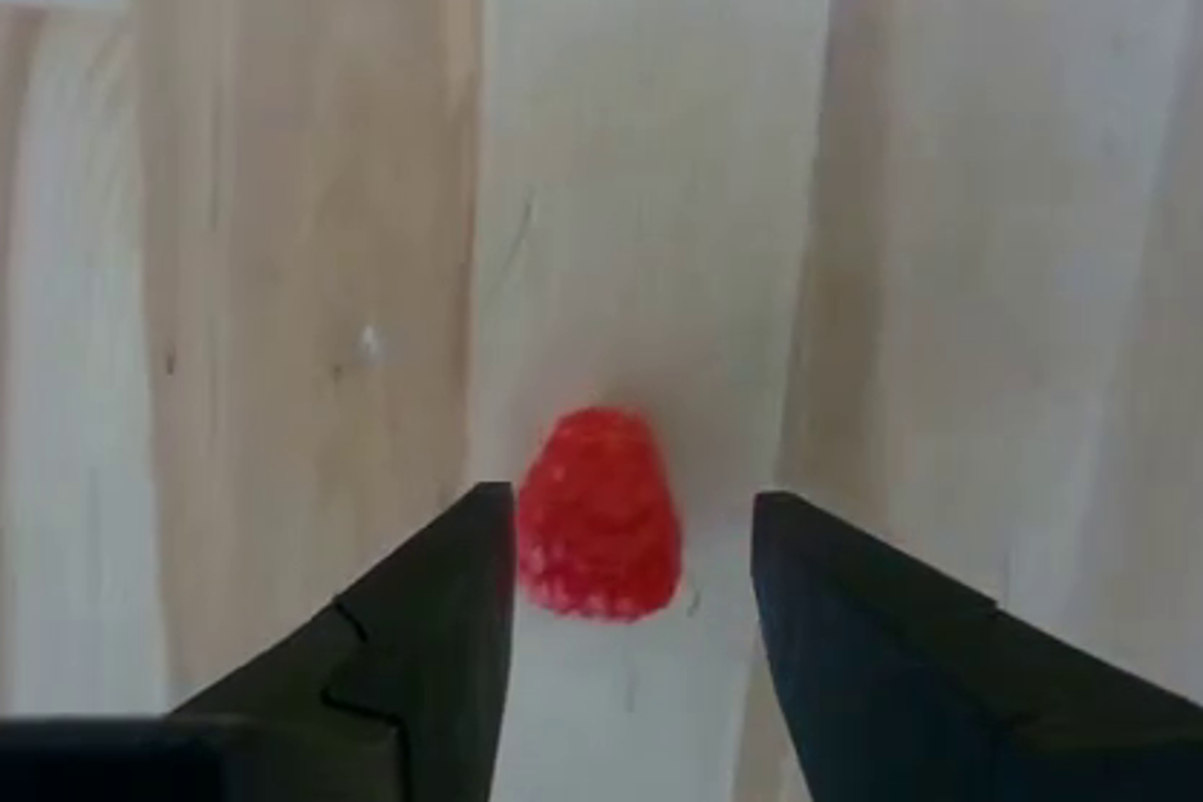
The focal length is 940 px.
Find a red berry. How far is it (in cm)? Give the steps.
Pixel: (595, 512)
Edge pixels: (598, 408), (598, 618)
Span in pixels = 618 - 408 = 210 px
True span ~ 2.7 cm
Depth = focal length * true span / span in pixels = 940 * 2.7 / 210 = 12.1 cm
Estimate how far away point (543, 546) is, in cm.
11.8
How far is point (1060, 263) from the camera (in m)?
0.126
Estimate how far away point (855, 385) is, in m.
0.129
